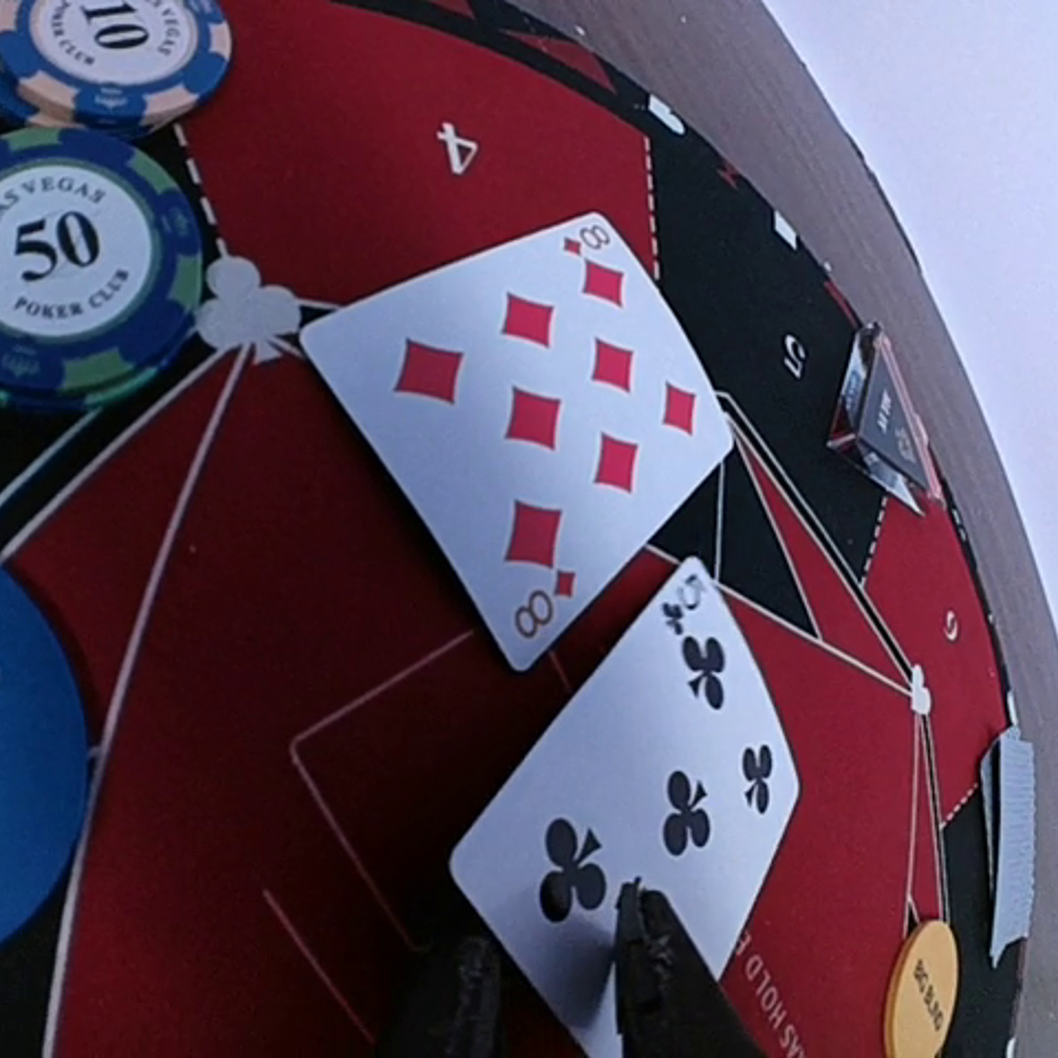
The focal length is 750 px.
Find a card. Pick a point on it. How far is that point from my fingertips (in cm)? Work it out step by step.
Where the fingertips would meet: at (564, 922), depth ~ 9.2 cm
Card: at (525, 384), depth ~ 12.8 cm
Ahead = object depth - fingertip depth = 12.8 - 9.2 = 3.6 cm
Right of the fingertips ~ -0.6 cm
Down from the fingertips ~ -7.8 cm
Total distance = sqrt(ahead**2 + right**2 + down**2) = sqrt(3.6**2 + (-0.6)**2 + (-7.8)**2) = 8.6 cm
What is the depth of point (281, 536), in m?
0.094
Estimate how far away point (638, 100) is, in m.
0.188
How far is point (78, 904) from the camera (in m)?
0.064
